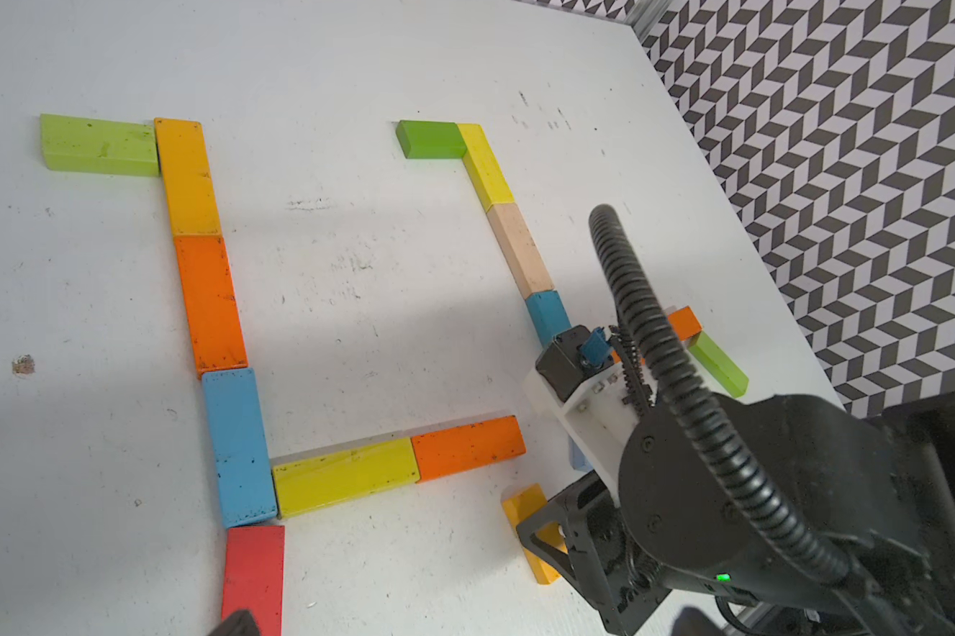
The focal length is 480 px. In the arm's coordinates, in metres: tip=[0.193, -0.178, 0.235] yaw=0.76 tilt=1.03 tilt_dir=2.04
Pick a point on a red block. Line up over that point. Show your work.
Red block: at (252, 589)
Where the gripper would land: (273, 622)
Error right in the picture ≈ -0.015 m
Error up in the picture ≈ 0.014 m
Picture right, in the arm's axes = (cos(yaw), sin(yaw)) = (cos(0.76), sin(0.76)) = (0.725, 0.689)
Picture up, in the arm's axes = (-sin(yaw), cos(yaw)) = (-0.689, 0.725)
Move = error right · picture right + error up · picture up = -0.015 · (0.725, 0.689) + 0.014 · (-0.689, 0.725) = (-0.021, 0.000) m
Target = tip + move = (0.193, -0.178) + (-0.021, 0.000) = (0.172, -0.178) m
Distance to move = √((-0.021)² + 0.000²) = 0.021 m
Lined up before moving (within 0.02 m)? 0.021 ≥ 0.02, so no
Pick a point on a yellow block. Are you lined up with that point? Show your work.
Yellow block: at (333, 478)
Where the gripper would land: (273, 622)
Error right in the picture ≈ 0.024 m
Error up in the picture ≈ 0.073 m
Picture right, in the arm's axes = (cos(yaw), sin(yaw)) = (cos(0.76), sin(0.76)) = (0.725, 0.689)
Picture up, in the arm's axes = (-sin(yaw), cos(yaw)) = (-0.689, 0.725)
Move = error right · picture right + error up · picture up = 0.024 · (0.725, 0.689) + 0.073 · (-0.689, 0.725) = (-0.033, 0.069) m
Target = tip + move = (0.193, -0.178) + (-0.033, 0.069) = (0.160, -0.109) m
Distance to move = √((-0.033)² + 0.069²) = 0.076 m
Lined up (within 0.02 m)? 0.076 ≥ 0.02, so no
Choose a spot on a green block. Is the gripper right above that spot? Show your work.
Green block: at (83, 145)
Where the gripper would land: (273, 622)
Error right in the picture ≈ -0.159 m
Error up in the picture ≈ 0.252 m
Picture right, in the arm's axes = (cos(yaw), sin(yaw)) = (cos(0.76), sin(0.76)) = (0.725, 0.689)
Picture up, in the arm's axes = (-sin(yaw), cos(yaw)) = (-0.689, 0.725)
Move = error right · picture right + error up · picture up = -0.159 · (0.725, 0.689) + 0.252 · (-0.689, 0.725) = (-0.289, 0.073) m
Target = tip + move = (0.193, -0.178) + (-0.289, 0.073) = (-0.096, -0.105) m
Distance to move = √((-0.289)² + 0.073²) = 0.298 m
Lined up (within 0.02 m)? 0.298 ≥ 0.02, so no
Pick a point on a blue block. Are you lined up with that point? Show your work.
Blue block: at (232, 391)
Where the gripper would land: (273, 622)
Error right in the picture ≈ -0.043 m
Error up in the picture ≈ 0.114 m
Picture right, in the arm's axes = (cos(yaw), sin(yaw)) = (cos(0.76), sin(0.76)) = (0.725, 0.689)
Picture up, in the arm's axes = (-sin(yaw), cos(yaw)) = (-0.689, 0.725)
Move = error right · picture right + error up · picture up = -0.043 · (0.725, 0.689) + 0.114 · (-0.689, 0.725) = (-0.110, 0.053) m
Target = tip + move = (0.193, -0.178) + (-0.110, 0.053) = (0.083, -0.125) m
Distance to move = √((-0.110)² + 0.053²) = 0.122 m
Lined up (within 0.02 m)? 0.122 ≥ 0.02, so no
